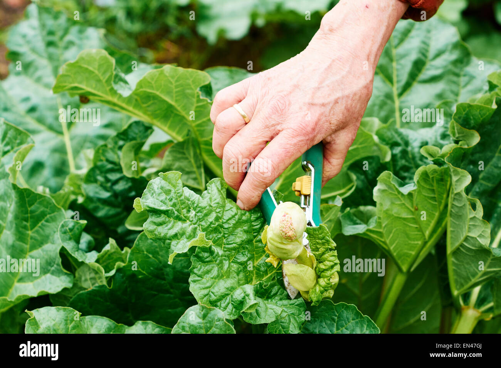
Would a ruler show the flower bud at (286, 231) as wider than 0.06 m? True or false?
false
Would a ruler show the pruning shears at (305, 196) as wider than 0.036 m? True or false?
true
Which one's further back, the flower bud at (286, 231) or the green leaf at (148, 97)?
That would be the green leaf.
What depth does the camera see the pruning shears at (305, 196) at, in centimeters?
It's about 66.3 cm away.
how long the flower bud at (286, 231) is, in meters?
Best guess, 0.048 m.
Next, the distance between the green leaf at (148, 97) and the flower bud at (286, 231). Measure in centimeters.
Around 27.9 cm.
